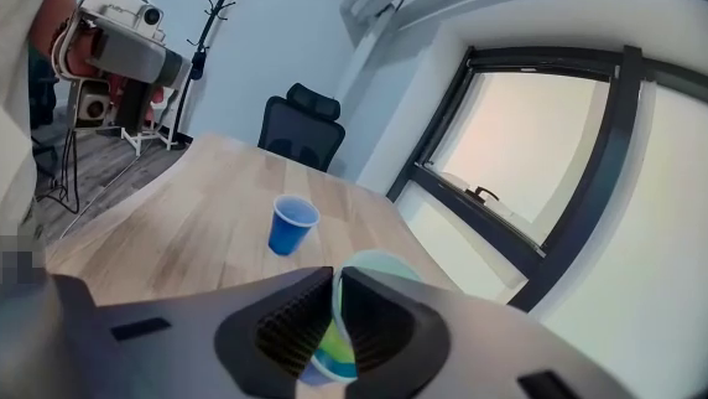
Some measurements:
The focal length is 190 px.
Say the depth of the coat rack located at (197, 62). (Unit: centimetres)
131.0 centimetres
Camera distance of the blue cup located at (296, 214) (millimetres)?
290 millimetres
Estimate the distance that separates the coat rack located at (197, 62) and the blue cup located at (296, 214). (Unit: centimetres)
192.9 centimetres
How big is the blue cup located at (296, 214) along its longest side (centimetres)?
9.0 centimetres
